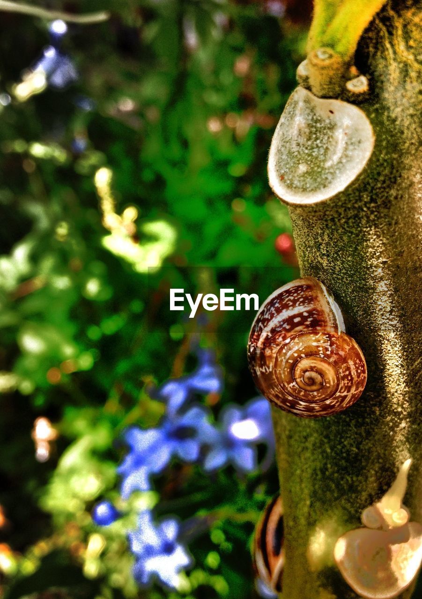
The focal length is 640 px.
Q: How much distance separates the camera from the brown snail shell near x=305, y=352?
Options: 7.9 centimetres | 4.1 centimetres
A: 7.9 centimetres
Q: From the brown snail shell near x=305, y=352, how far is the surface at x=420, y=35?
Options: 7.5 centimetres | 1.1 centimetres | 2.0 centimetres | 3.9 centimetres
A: 3.9 centimetres
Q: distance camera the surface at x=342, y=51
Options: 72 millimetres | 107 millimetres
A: 72 millimetres
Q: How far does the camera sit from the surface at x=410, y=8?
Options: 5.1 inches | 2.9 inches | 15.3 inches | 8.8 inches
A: 2.9 inches
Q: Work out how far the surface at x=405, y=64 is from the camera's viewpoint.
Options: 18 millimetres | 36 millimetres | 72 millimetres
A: 72 millimetres
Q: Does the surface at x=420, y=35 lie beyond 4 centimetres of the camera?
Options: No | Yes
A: Yes
